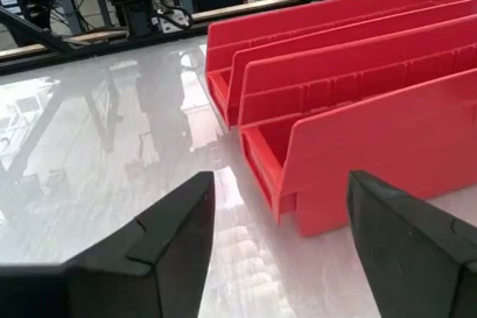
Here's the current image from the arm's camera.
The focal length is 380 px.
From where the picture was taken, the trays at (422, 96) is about 8.9 inches away.
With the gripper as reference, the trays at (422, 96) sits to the right.
